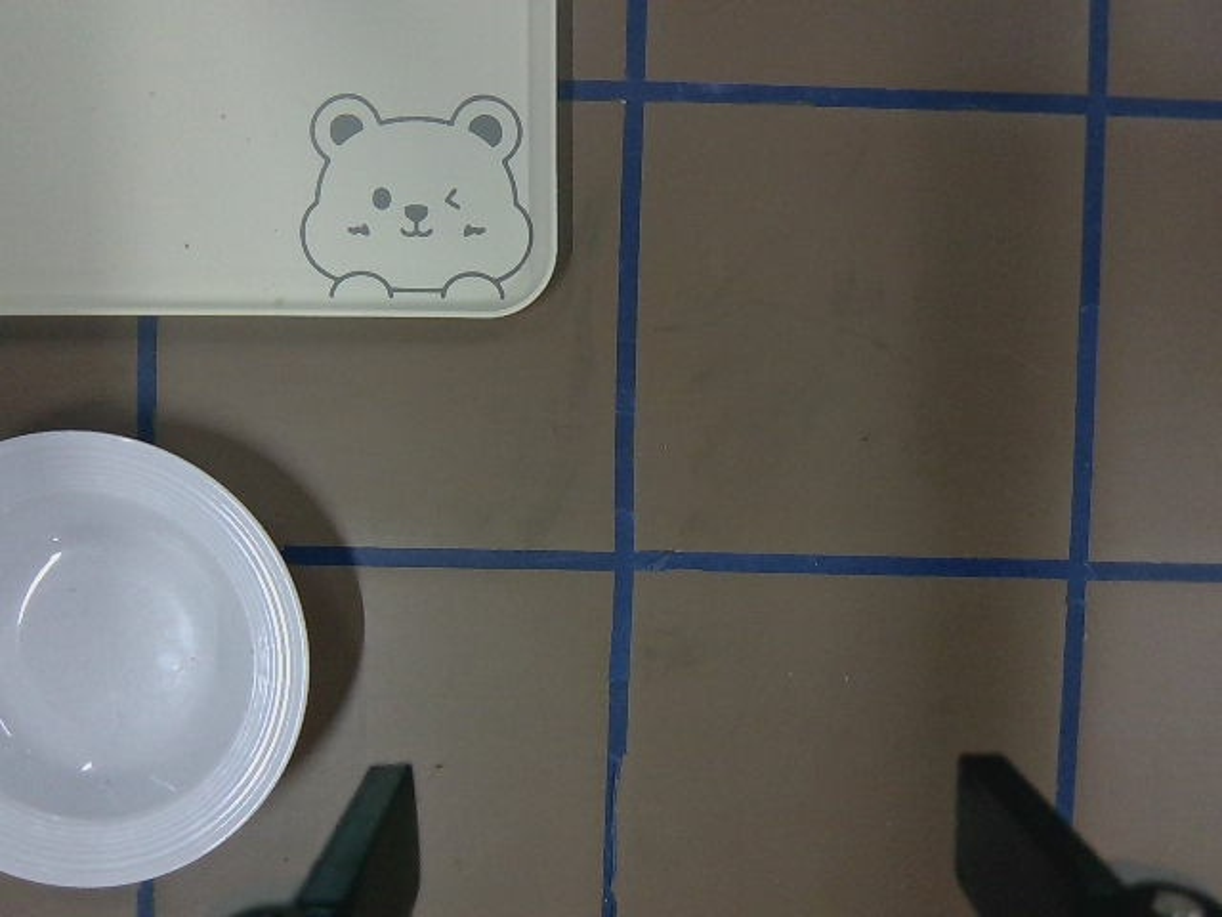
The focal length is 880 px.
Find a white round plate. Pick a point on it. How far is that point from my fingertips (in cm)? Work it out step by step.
Where the fingertips would meet: pixel (682, 784), depth ≈ 16.0 cm
White round plate: pixel (136, 658), depth ≈ 44.3 cm
Forward = object depth - fingertip depth = 44.3 - 16.0 = 28.3 cm
Right of the fingertips ≈ -25.5 cm
Down from the fingertips ≈ 4.3 cm
Straight-line distance = √(forward² + right² + down²) = √(28.3² + (-25.5)² + 4.3²) = 38.3 cm
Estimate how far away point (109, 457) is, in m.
0.419
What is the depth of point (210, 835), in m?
0.431
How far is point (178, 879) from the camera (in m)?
0.456
